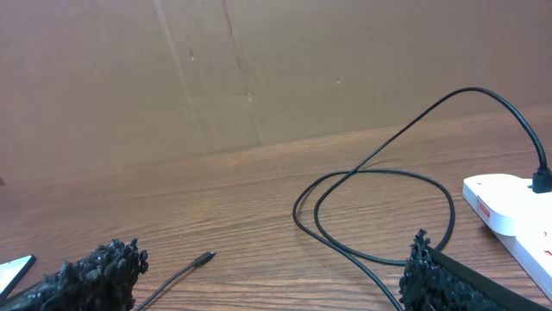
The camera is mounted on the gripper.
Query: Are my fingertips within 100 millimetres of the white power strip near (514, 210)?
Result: no
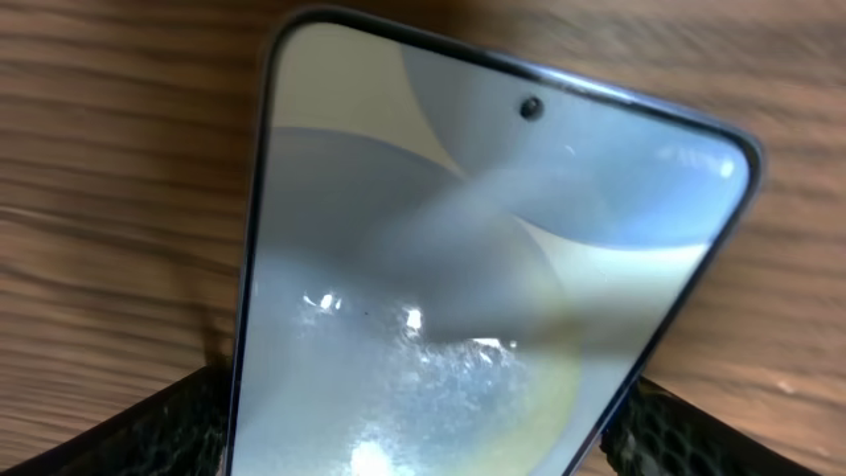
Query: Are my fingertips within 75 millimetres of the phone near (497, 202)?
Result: yes
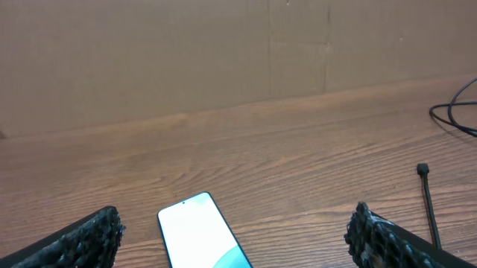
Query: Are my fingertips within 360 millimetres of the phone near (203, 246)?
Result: yes
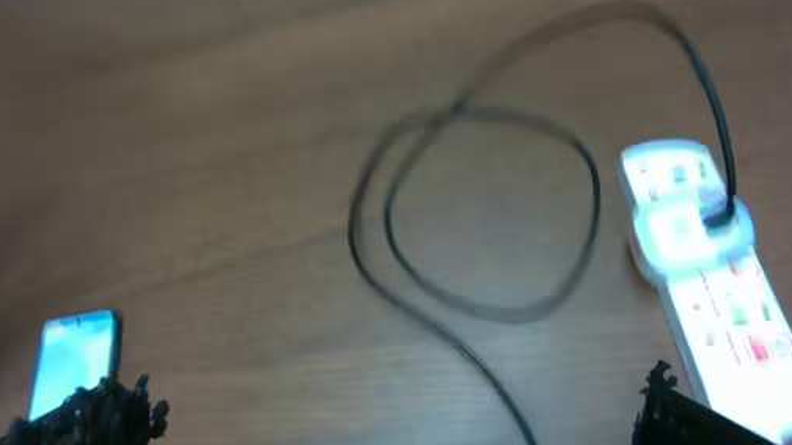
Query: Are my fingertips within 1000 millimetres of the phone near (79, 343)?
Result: yes
